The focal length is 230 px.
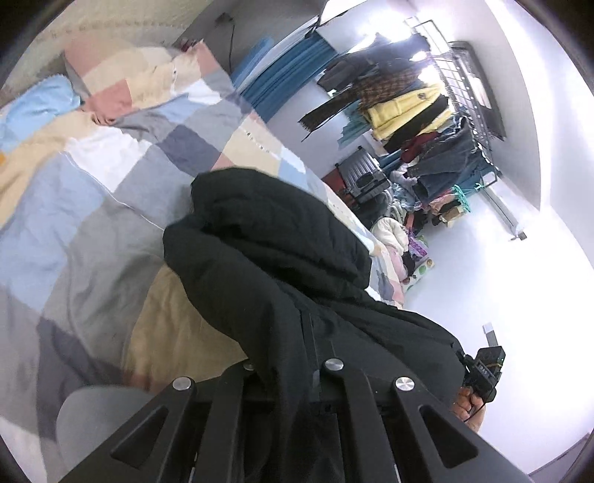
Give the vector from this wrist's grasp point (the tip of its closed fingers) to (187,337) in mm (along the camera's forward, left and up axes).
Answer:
(179, 163, -85)

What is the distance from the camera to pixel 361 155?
2.272 metres

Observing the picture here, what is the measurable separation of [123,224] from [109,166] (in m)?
0.134

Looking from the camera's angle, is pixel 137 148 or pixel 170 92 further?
pixel 170 92

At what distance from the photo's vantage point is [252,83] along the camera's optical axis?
1.691 meters

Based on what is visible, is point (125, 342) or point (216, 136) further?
point (216, 136)

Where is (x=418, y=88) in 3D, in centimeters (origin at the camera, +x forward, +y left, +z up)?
(106.2, -85.0, 116.6)

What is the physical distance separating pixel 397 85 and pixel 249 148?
1.070 m

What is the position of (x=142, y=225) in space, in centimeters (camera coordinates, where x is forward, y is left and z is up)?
(32.1, 25.5, 5.7)

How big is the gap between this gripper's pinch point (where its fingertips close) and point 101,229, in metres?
0.333

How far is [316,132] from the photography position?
225.6cm

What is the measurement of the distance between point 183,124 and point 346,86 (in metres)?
1.487

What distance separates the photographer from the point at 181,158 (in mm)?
468

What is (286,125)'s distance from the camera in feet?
7.163

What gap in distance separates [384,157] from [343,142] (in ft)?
2.618

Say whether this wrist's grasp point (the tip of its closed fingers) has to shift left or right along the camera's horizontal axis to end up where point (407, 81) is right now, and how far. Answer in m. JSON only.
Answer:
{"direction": "right", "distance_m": 0.713}

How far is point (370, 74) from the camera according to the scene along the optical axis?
4.058 feet

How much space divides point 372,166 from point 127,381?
236.2 cm

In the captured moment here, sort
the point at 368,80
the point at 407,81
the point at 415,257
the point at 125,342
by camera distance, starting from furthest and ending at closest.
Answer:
the point at 415,257
the point at 368,80
the point at 407,81
the point at 125,342

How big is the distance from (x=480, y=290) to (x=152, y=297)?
2.387m

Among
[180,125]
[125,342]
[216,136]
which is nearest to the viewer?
[125,342]

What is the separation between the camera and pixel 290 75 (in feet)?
5.448

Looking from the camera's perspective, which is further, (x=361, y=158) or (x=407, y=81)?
(x=361, y=158)

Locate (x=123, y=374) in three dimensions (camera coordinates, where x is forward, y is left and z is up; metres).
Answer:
(0.206, 0.221, -0.149)

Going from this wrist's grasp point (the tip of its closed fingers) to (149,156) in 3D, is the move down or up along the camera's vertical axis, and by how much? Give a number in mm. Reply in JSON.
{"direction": "up", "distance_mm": 248}

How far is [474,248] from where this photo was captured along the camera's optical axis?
5.941 ft

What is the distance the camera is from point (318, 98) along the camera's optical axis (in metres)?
1.933
